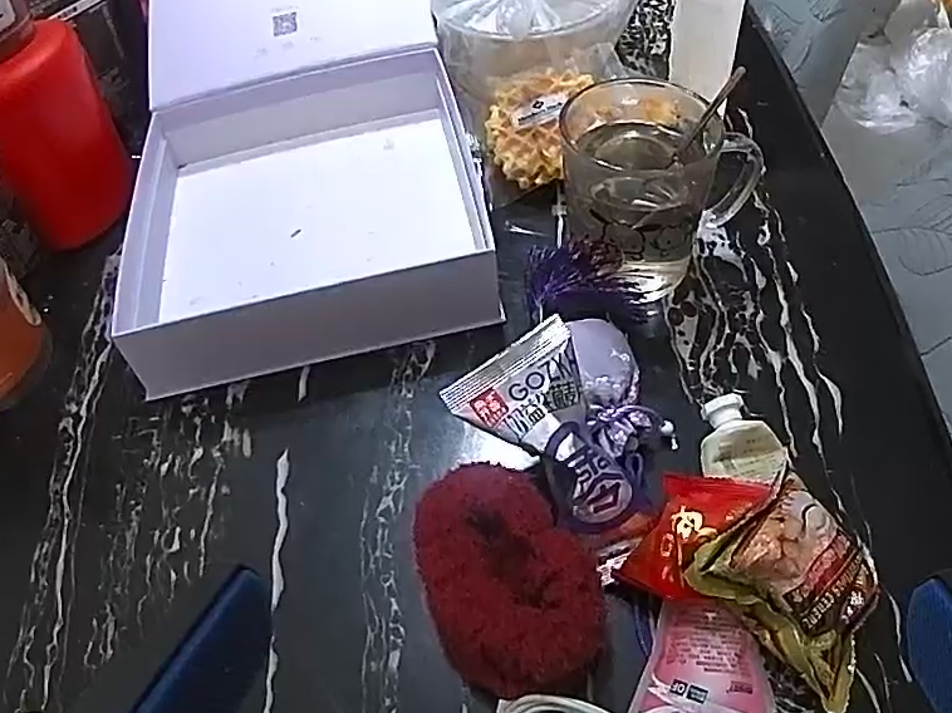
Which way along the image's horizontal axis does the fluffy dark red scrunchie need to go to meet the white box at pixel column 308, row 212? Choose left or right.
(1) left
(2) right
(1)
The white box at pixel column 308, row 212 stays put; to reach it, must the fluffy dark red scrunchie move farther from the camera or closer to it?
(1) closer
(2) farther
(2)
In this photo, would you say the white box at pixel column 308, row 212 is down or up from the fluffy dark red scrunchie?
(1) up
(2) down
(1)
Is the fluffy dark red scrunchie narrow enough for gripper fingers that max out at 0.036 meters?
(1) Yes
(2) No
(2)
